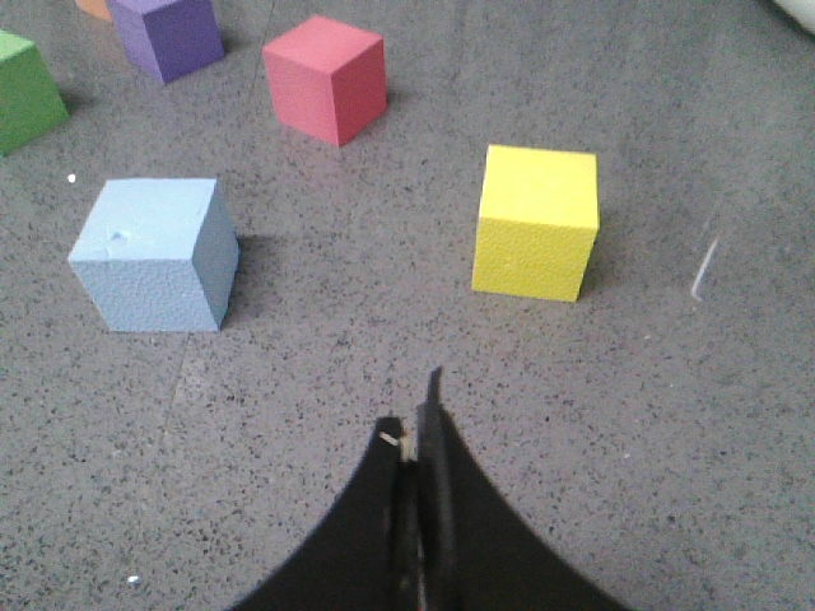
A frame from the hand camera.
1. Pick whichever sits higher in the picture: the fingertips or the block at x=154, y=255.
the block at x=154, y=255
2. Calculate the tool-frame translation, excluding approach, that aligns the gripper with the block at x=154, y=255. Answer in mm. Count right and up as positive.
(-125, -20)
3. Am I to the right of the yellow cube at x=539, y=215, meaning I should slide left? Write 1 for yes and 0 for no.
0
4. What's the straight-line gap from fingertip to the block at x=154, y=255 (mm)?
231
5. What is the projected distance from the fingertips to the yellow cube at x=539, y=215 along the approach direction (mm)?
212
